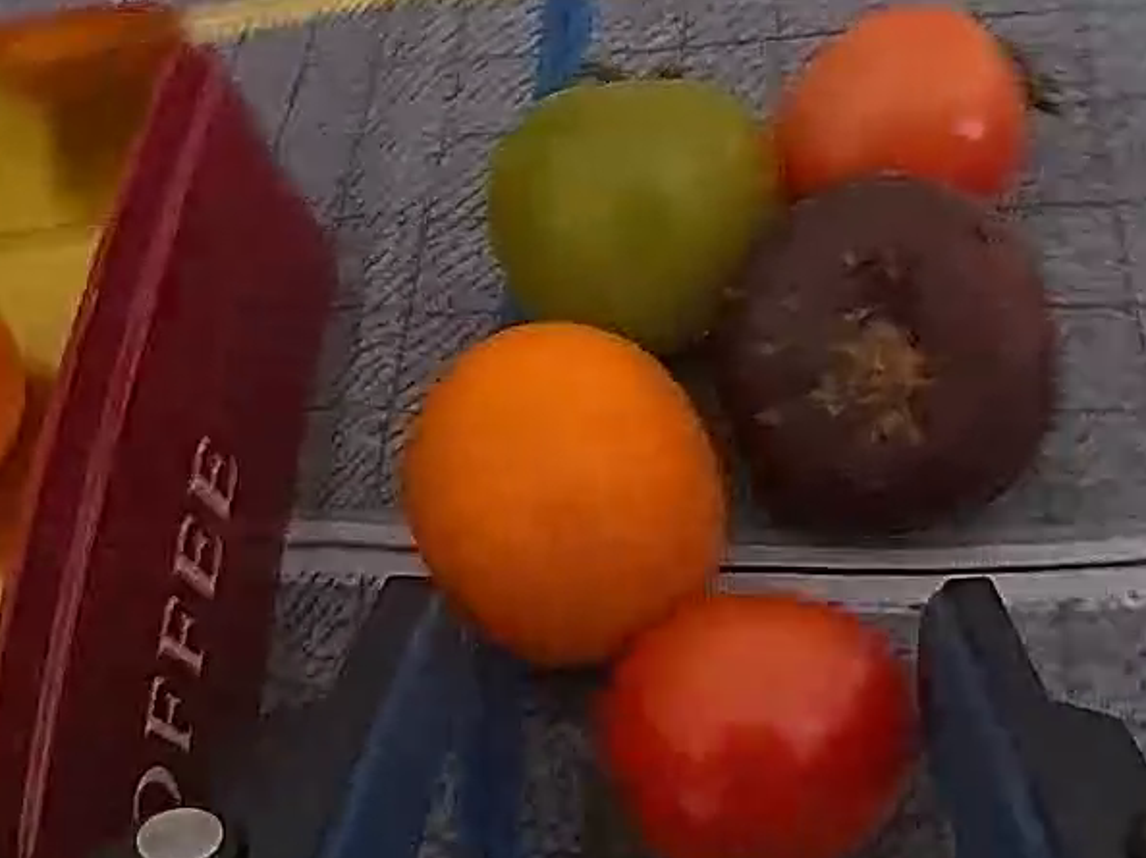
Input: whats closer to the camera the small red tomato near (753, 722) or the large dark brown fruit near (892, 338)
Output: The small red tomato.
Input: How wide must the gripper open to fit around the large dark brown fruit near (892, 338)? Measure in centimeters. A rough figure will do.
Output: Approx. 4 centimeters.
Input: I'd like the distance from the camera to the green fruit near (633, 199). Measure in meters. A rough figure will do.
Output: Approx. 0.14 meters.
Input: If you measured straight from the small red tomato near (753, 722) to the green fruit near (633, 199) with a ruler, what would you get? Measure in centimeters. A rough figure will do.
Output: Approx. 6 centimeters.
